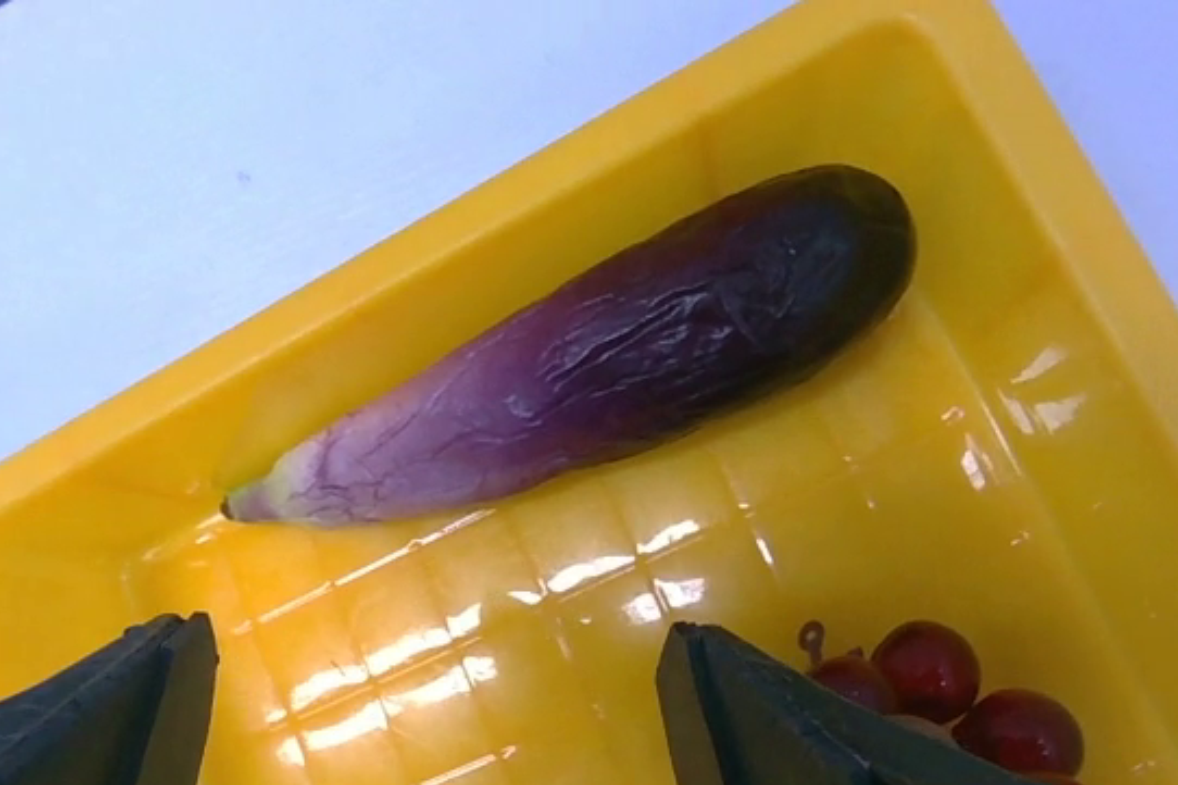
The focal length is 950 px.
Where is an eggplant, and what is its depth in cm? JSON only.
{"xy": [733, 303], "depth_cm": 18.6}
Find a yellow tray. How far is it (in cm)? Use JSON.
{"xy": [1007, 483], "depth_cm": 20.6}
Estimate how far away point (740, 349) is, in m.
0.188
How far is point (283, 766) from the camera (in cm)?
25.0
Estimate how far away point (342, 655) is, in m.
0.248
